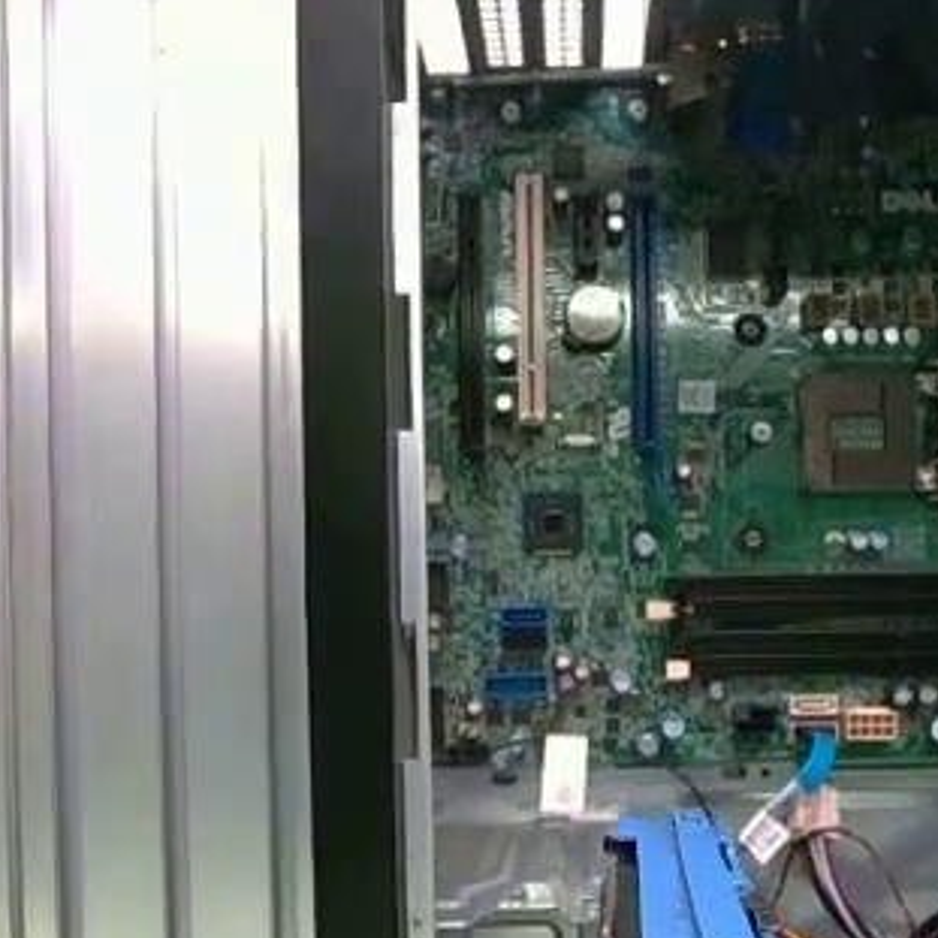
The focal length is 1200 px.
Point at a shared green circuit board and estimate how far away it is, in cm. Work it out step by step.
Location: (701, 559)
Edge pixels: (760, 164), (760, 761)
Size in the image = 761 - 164 = 597 px
True size ≈ 21.3 cm
Depth = focal length × true size / size in the image = 1200 × 21.3 / 597 = 42.8 cm
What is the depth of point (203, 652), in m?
0.440
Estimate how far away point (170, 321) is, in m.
0.439
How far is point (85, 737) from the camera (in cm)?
44.0
